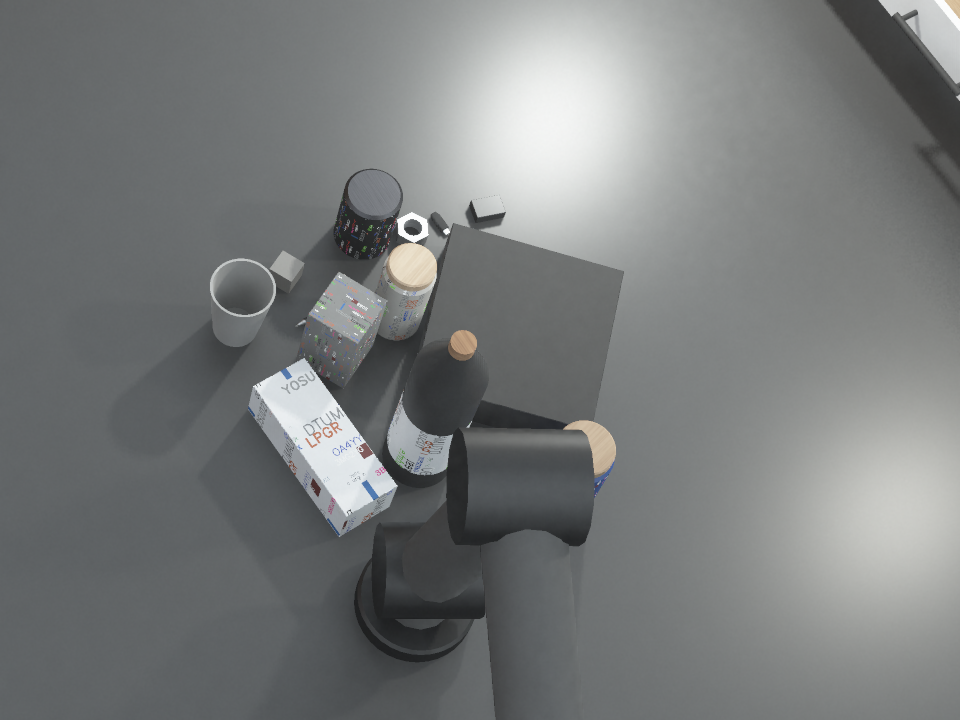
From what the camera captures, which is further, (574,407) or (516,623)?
(574,407)

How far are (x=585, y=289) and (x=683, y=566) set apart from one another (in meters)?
0.37

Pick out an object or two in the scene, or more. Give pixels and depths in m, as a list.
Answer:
- jar [405,289]: 2.655 m
- nut [413,223]: 2.844 m

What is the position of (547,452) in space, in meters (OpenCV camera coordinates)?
(0.062, 0.085, 2.036)

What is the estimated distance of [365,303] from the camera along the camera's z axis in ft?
8.69

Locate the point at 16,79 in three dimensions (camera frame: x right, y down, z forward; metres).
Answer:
(-0.597, -0.361, 2.837)

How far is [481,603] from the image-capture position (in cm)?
248.7

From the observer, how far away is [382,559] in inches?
97.84

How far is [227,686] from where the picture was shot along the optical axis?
253.5 cm

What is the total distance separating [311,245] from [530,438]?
836 millimetres

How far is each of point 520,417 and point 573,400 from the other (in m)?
0.07

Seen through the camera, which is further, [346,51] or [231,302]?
[346,51]

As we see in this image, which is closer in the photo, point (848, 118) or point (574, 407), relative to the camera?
point (574, 407)

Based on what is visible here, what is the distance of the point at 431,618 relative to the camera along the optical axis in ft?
8.25

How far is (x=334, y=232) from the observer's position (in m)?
2.81

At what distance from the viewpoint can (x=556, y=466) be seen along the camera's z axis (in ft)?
6.67

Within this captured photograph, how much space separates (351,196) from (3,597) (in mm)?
644

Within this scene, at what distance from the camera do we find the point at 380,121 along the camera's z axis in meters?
2.92
